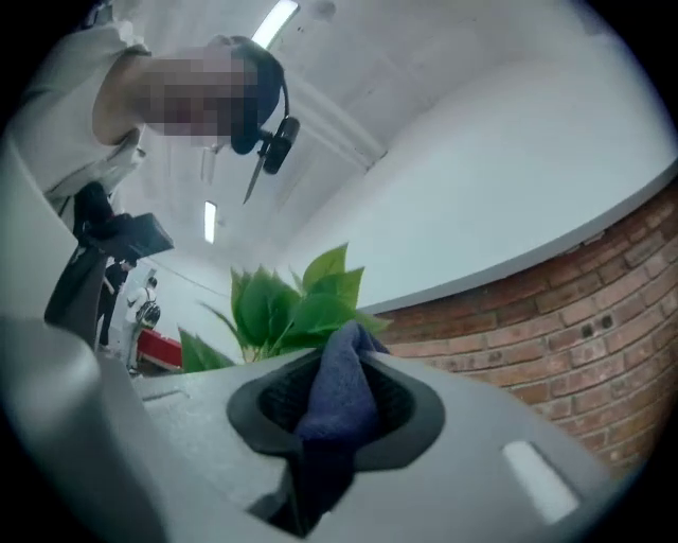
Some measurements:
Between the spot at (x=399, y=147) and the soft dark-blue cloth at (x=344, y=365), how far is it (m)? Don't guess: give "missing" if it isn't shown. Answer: Best guess: 1.49 m.
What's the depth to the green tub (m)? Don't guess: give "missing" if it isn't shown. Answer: missing
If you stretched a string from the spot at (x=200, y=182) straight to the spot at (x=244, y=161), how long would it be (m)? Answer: Estimated: 0.91 m.
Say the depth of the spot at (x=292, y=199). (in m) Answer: Depth: 1.99 m.
